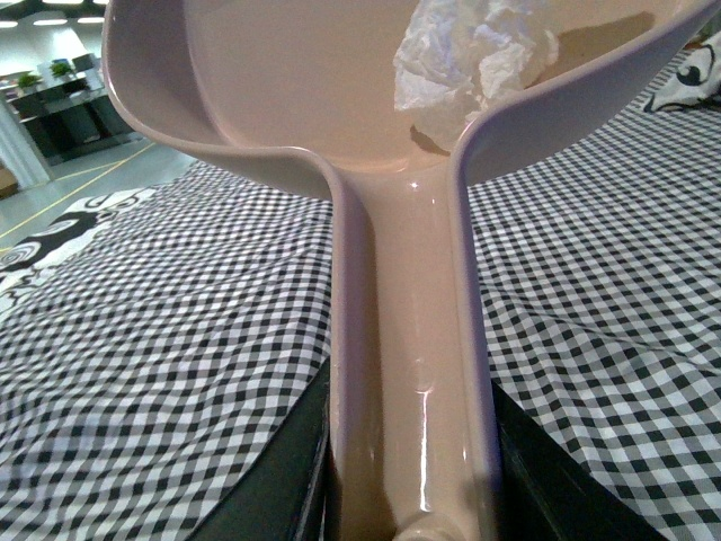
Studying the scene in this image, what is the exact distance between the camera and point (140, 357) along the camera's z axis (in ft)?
1.540

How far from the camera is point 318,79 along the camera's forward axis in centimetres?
18.8

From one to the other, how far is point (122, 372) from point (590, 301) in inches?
19.77

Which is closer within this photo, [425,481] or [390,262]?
[425,481]

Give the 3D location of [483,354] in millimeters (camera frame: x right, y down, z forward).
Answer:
(22, 14, 80)

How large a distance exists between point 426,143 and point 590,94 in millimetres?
66

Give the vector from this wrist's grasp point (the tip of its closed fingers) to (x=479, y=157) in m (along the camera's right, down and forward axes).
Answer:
(0.019, -0.049, 0.003)

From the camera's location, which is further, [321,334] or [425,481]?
[321,334]

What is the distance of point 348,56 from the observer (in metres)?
0.183

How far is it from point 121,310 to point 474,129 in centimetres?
56.4

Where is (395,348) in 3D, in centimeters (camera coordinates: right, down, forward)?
(0.8, 1.5, 9.4)

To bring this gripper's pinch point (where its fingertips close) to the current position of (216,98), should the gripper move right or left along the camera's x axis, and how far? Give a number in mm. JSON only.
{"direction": "left", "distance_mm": 73}

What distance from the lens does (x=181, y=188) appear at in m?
0.991

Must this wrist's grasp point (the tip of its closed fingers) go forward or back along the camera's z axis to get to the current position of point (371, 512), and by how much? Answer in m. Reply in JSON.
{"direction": "back", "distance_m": 0.024}

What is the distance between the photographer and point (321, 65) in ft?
0.619

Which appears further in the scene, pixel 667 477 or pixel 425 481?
pixel 667 477

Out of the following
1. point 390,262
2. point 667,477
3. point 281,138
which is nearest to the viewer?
point 390,262

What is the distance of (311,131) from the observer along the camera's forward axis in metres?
0.183

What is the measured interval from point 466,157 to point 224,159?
0.061 metres

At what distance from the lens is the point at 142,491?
1.116 feet

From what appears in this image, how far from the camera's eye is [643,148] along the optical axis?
0.837m

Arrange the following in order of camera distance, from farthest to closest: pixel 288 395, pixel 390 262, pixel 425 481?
pixel 288 395, pixel 390 262, pixel 425 481

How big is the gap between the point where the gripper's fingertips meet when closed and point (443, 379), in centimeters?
1.7

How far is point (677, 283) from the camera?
1.580 ft

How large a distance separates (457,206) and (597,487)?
5.5 cm

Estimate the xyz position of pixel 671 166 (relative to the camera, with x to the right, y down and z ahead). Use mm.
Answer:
(518, -183, 738)

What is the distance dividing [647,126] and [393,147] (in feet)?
3.305
